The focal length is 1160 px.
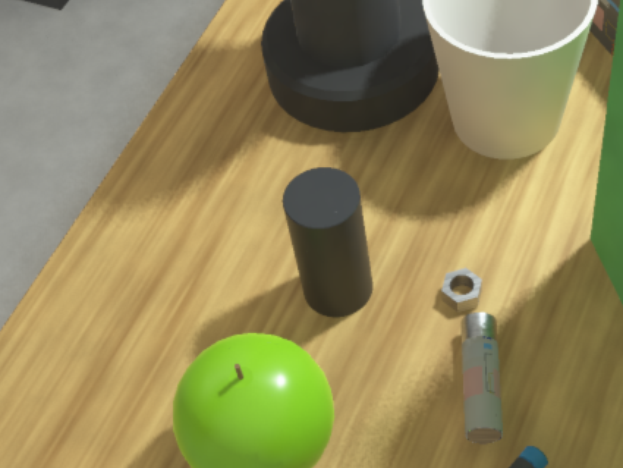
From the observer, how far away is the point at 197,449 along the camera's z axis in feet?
1.716

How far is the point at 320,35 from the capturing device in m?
0.659

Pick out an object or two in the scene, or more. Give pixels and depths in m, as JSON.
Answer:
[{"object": "nut", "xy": [462, 280], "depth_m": 0.615}, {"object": "cup", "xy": [509, 18], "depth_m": 0.667}]

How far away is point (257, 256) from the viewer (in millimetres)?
646

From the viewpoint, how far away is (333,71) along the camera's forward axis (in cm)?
67.4

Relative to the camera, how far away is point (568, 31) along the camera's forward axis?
0.643 meters

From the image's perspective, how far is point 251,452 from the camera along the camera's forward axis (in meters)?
0.513

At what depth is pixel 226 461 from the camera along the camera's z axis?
20.35 inches
